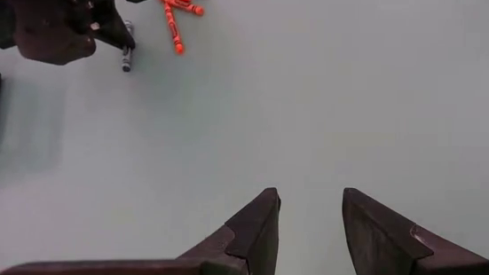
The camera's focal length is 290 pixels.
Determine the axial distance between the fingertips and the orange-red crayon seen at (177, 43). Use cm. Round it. 27 centimeters
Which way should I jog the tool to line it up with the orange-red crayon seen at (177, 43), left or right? Left
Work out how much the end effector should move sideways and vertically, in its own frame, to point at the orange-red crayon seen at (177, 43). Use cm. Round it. Left: 14 centimeters, up: 6 centimeters
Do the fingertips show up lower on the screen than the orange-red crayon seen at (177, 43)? Yes
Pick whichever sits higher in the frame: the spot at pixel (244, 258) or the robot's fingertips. The robot's fingertips
